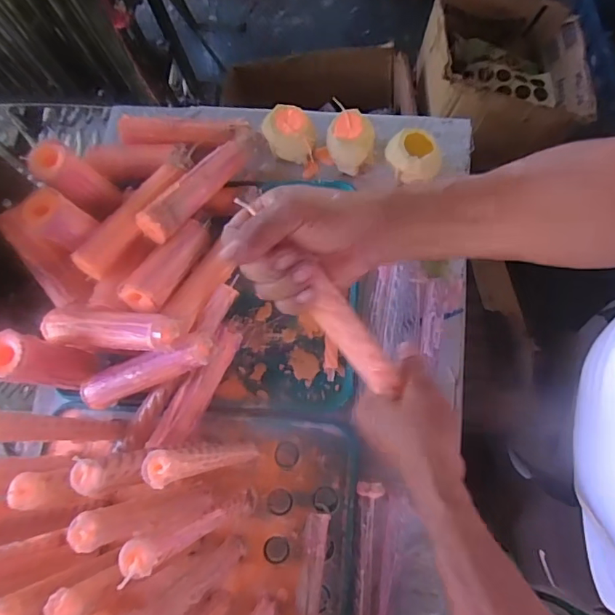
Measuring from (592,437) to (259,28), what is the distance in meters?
1.849

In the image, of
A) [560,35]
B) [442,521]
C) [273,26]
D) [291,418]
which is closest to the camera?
[442,521]

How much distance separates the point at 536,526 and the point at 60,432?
1.858 ft

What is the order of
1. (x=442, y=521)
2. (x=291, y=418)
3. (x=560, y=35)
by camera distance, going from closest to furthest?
(x=442, y=521), (x=291, y=418), (x=560, y=35)

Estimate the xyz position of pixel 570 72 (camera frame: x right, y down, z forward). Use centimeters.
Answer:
(59.3, -53.0, 102.9)

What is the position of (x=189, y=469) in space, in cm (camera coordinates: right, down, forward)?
(-10.6, 14.8, 46.2)

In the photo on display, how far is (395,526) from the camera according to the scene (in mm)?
631

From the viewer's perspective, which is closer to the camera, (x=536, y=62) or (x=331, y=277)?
(x=331, y=277)

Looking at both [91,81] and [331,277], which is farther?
[91,81]

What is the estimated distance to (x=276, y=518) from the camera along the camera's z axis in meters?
0.666

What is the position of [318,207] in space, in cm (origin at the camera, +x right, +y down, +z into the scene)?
(0.9, -7.3, 35.0)

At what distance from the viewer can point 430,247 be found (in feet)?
1.243

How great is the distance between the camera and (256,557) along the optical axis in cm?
65.3

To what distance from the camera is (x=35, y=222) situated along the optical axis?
0.652 meters

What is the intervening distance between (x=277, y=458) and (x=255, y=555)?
0.123 meters

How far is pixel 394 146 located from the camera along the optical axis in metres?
0.700

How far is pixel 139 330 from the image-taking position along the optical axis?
0.602 metres

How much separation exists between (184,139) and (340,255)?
53.4 cm

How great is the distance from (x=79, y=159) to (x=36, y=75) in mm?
827

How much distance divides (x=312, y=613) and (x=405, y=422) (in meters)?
0.345

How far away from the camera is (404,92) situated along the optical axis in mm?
1178

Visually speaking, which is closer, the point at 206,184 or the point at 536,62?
the point at 206,184

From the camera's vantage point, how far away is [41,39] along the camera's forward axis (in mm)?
1203
